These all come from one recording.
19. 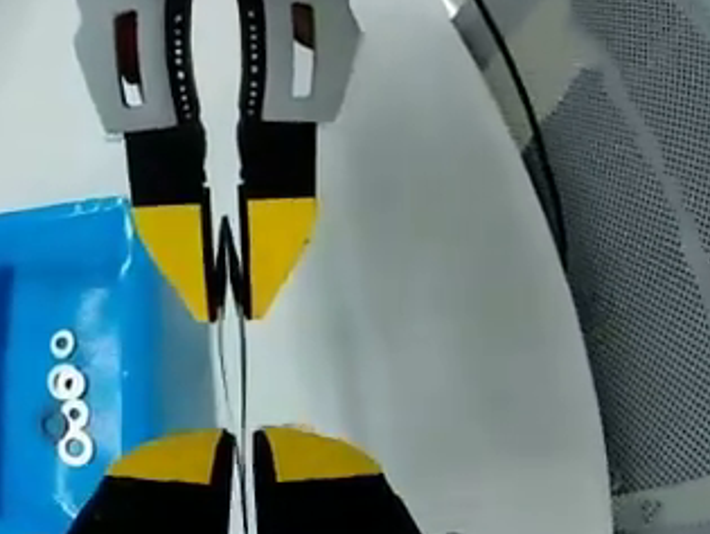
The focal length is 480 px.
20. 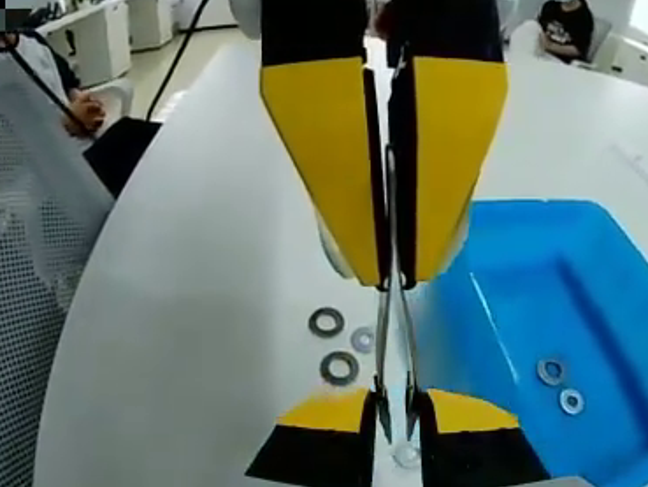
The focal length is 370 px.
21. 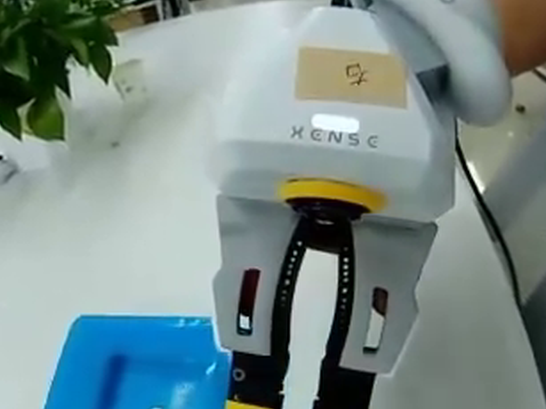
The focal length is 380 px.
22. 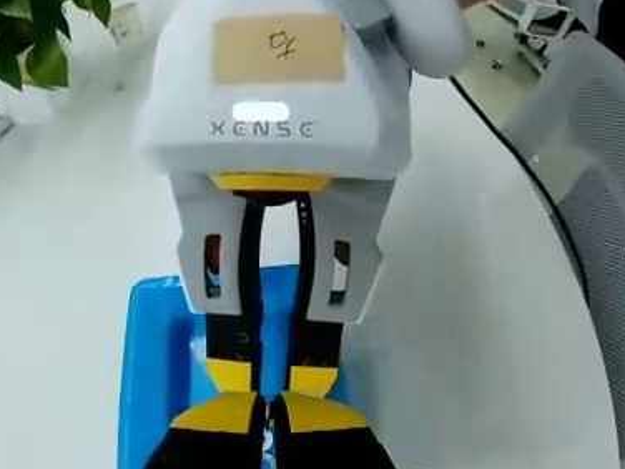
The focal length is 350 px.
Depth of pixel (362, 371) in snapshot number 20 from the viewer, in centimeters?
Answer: 18 cm
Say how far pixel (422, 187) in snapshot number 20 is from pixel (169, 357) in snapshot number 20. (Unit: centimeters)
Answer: 17 cm
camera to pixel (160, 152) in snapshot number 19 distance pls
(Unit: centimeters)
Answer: 12 cm
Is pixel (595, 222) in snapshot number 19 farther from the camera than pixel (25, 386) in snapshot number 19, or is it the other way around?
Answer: pixel (595, 222) in snapshot number 19
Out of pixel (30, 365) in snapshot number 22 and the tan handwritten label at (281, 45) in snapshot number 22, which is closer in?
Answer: the tan handwritten label at (281, 45) in snapshot number 22
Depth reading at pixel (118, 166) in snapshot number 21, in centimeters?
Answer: 51 cm
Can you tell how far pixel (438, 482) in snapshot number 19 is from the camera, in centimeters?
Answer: 22 cm
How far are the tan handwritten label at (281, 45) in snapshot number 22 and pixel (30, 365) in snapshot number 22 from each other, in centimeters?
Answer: 31 cm
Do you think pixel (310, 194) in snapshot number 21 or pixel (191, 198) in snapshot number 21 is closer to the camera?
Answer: pixel (310, 194) in snapshot number 21
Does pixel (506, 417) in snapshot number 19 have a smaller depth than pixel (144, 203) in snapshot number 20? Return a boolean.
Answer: true
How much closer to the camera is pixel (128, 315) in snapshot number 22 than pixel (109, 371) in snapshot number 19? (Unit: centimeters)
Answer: 3 cm
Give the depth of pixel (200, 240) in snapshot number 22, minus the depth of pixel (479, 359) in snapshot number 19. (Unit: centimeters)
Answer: -11 cm
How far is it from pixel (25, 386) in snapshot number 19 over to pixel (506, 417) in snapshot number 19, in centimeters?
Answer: 25 cm
